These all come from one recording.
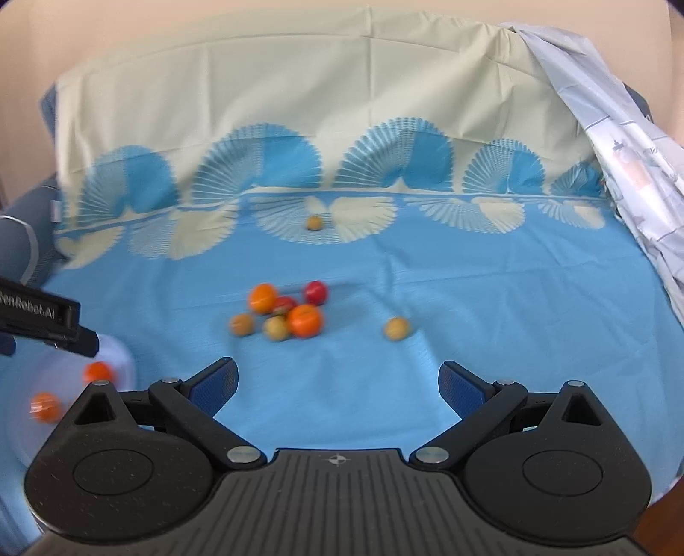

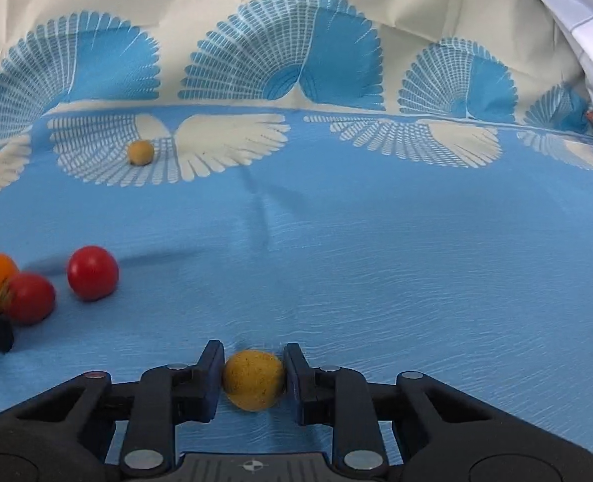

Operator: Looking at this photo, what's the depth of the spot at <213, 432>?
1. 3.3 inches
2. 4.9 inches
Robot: 2. 4.9 inches
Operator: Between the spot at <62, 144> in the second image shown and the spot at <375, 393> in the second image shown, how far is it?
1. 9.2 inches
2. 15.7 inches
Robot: 2. 15.7 inches
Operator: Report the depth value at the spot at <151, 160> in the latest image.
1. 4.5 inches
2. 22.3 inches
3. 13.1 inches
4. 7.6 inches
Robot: 3. 13.1 inches
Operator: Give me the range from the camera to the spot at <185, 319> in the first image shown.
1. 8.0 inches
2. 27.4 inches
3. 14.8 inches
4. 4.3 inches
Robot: 3. 14.8 inches
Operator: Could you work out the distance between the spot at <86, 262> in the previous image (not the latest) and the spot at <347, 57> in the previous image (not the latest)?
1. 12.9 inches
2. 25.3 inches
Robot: 2. 25.3 inches
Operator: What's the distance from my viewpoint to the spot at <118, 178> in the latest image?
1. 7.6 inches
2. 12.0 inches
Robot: 2. 12.0 inches
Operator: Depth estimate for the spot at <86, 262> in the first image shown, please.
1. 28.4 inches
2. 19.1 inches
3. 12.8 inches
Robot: 2. 19.1 inches
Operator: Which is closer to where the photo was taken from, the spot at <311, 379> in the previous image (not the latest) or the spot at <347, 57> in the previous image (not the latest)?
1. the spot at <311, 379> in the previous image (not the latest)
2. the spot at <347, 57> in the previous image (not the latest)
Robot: 1. the spot at <311, 379> in the previous image (not the latest)
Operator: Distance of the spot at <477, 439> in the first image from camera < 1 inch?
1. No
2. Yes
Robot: 1. No
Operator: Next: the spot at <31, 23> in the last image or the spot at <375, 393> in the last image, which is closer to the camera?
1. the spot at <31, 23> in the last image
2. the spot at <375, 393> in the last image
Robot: 2. the spot at <375, 393> in the last image
